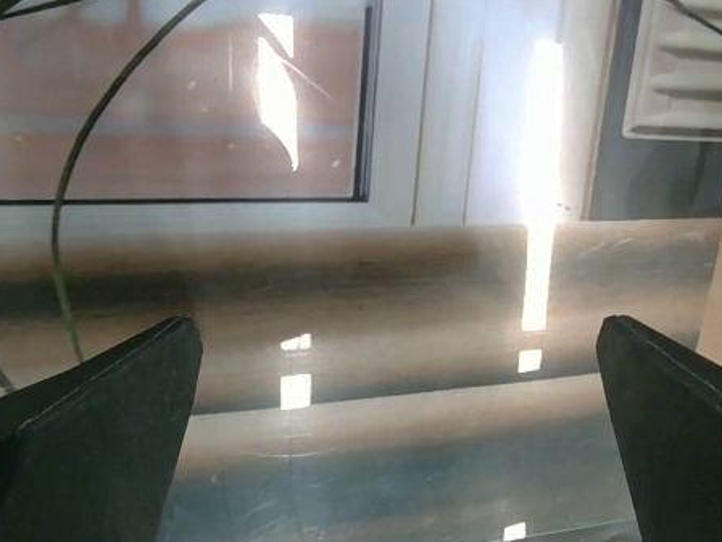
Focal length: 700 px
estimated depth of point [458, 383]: 18.2 cm
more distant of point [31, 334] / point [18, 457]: Point [31, 334]
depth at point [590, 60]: 16.1 cm
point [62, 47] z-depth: 13.0 cm
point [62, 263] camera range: 14.4 cm
